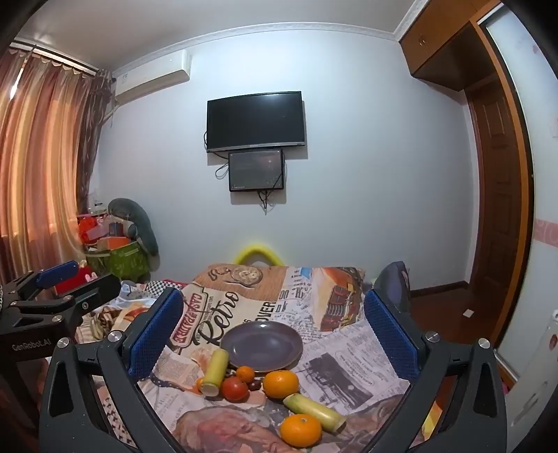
Need to know if the point at (x=399, y=238) is further from the camera than the point at (x=309, y=343). Reply YES or NO. YES
I need to know: is the point at (x=271, y=182) over 0.7 m from the camera? Reply YES or NO. YES
How far into the scene is the point at (x=258, y=223), counting from the camera? 1.61 m
